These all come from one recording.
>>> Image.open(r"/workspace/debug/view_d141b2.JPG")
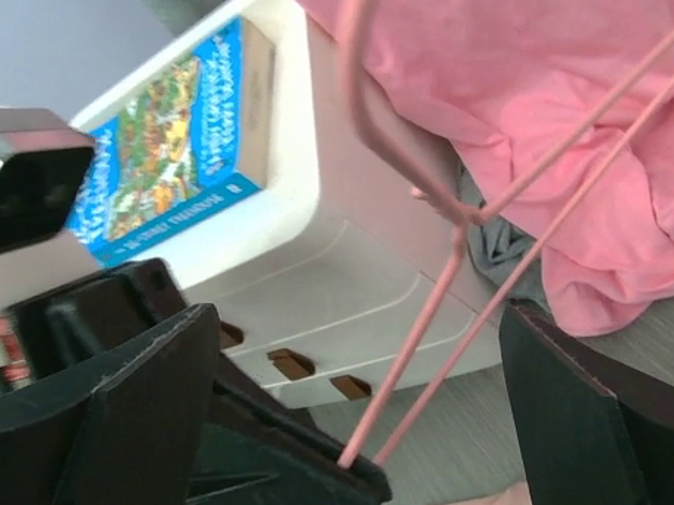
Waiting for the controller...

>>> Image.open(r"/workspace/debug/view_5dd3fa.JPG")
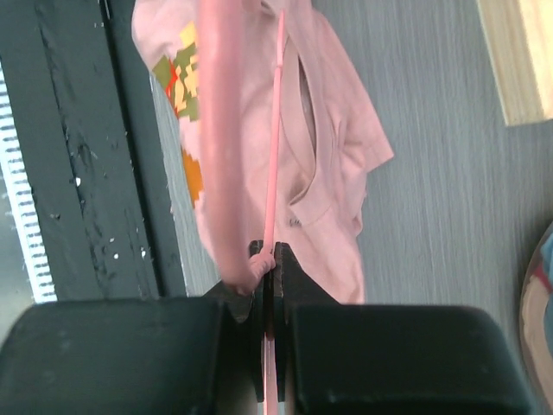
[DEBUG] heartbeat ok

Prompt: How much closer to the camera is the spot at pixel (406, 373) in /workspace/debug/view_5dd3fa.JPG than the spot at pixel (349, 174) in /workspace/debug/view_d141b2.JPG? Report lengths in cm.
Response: 29.3 cm.

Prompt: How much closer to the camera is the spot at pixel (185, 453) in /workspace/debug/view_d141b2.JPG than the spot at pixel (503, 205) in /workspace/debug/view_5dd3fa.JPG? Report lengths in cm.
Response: 27.3 cm.

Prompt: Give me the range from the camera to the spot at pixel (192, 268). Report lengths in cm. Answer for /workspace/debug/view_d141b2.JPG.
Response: Approximately 35.0 cm.

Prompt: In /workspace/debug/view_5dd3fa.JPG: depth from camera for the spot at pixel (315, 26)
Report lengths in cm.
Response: Approximately 34.4 cm.

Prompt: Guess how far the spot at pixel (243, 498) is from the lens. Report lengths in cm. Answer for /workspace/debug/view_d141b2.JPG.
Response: Approximately 19.1 cm.

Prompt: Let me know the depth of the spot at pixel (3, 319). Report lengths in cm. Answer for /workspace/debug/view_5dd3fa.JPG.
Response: Approximately 35.4 cm.

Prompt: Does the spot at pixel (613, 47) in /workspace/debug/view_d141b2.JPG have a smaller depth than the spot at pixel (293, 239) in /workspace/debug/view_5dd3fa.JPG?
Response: No.

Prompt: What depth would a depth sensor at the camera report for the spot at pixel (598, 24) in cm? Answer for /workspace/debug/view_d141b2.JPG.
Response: Approximately 36.0 cm.

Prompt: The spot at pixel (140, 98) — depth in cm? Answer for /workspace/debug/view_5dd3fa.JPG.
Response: Approximately 35.2 cm.

